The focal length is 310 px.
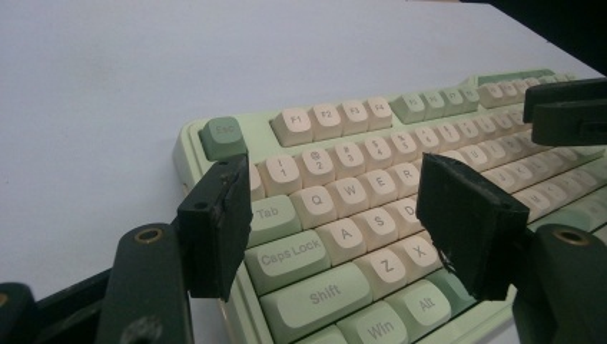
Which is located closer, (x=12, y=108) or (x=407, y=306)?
(x=407, y=306)

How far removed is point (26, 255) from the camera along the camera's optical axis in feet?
0.416

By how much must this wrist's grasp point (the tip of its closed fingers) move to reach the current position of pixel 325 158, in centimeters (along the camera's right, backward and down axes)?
(0.1, -4.0, -0.9)

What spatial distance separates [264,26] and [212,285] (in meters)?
0.285

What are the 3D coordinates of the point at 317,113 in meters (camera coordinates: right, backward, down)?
(0.007, -0.167, -0.031)

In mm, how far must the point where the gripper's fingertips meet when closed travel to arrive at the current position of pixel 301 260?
34

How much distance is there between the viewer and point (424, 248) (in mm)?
136

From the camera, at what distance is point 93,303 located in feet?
0.205

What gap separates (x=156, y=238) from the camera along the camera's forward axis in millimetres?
68

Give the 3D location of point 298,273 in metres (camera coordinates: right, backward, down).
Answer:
(-0.002, -0.118, 0.038)

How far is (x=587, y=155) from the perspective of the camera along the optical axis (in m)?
0.219

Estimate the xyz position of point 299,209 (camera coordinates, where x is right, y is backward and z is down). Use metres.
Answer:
(-0.002, -0.135, 0.016)

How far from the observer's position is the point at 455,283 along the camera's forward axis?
131 mm

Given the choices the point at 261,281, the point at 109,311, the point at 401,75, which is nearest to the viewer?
the point at 109,311

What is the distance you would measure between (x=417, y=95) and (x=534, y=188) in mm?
89

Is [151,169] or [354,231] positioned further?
[151,169]

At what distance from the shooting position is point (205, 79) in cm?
22.8

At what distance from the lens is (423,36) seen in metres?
0.377

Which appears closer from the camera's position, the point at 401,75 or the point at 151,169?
the point at 151,169

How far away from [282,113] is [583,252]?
0.127 m

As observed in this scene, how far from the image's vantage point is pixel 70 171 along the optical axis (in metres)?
0.156

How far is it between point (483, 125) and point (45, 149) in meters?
0.258

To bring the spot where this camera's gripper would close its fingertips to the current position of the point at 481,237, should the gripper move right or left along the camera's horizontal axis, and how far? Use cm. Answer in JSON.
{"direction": "right", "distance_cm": 3.2}

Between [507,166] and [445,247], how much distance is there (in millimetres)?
136

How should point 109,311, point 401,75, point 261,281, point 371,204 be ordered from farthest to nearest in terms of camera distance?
point 401,75 > point 371,204 > point 261,281 > point 109,311

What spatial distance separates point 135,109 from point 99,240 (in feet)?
0.293

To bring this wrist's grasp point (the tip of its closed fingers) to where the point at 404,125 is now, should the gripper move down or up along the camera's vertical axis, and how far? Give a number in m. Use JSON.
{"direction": "up", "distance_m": 0.031}
